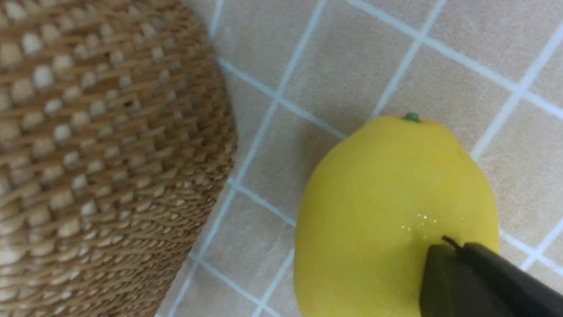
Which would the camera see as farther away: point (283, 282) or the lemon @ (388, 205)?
point (283, 282)
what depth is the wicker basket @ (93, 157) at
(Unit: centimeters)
11.1 cm
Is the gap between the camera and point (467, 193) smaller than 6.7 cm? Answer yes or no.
no
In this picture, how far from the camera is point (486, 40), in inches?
6.1 in
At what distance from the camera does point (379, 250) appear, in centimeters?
10.8 cm
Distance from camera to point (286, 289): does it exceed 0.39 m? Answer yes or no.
no
